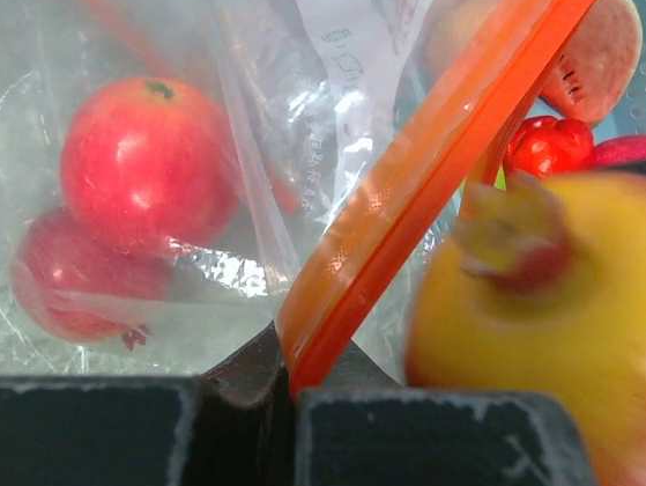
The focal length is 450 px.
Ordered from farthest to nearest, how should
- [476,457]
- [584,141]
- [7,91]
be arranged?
[584,141], [7,91], [476,457]

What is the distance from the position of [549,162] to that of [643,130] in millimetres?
130

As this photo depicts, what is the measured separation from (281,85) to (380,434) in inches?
11.80

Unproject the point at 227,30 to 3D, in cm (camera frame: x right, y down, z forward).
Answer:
(-6.3, -13.9, 29.7)

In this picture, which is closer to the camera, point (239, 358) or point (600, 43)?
point (239, 358)

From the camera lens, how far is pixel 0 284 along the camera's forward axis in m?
0.28

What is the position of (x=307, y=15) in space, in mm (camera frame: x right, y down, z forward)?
(-10, -152, 303)

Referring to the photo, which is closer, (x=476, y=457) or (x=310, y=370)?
(x=476, y=457)

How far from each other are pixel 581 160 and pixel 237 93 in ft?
0.76

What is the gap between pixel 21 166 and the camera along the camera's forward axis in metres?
0.27

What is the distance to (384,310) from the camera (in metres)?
0.33

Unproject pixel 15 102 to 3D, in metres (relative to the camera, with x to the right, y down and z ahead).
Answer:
(-0.183, -0.084, 0.270)

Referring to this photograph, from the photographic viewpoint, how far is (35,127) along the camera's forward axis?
0.898 ft

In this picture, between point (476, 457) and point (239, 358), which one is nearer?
point (476, 457)

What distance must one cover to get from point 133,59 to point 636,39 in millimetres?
331

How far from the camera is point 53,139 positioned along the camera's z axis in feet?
0.91

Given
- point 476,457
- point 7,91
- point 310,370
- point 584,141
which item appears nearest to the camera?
point 476,457

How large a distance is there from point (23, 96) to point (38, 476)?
1.004 ft

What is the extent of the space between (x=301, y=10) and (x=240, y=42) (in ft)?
0.15

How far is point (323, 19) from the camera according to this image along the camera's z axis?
0.30 metres

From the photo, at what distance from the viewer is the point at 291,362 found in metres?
0.09

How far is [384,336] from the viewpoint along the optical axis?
1.098 feet

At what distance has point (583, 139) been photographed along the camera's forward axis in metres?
0.29
